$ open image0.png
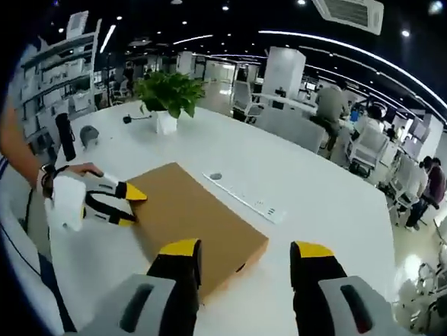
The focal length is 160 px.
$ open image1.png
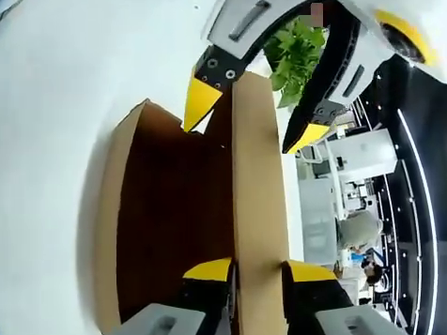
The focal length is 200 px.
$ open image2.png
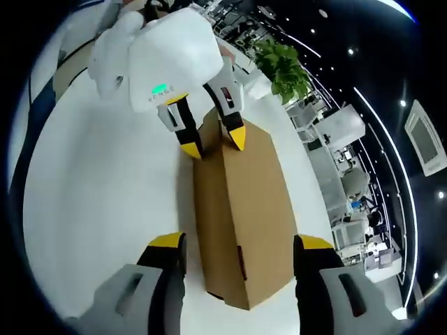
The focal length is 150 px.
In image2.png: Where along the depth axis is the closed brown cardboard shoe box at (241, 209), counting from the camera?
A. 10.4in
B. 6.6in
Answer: B
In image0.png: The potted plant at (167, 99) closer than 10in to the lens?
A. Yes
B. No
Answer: B
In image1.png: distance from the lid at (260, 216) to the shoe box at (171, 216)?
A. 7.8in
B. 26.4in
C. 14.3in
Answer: A
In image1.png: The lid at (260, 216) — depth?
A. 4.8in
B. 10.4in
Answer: A
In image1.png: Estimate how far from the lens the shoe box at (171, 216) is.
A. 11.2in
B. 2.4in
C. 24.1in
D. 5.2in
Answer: A
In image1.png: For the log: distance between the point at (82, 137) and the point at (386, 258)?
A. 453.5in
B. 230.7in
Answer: B
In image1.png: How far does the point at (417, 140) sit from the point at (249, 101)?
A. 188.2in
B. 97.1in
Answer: A
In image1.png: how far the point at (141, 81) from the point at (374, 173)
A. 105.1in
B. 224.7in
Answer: B
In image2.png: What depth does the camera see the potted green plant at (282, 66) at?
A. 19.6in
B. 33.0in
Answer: A
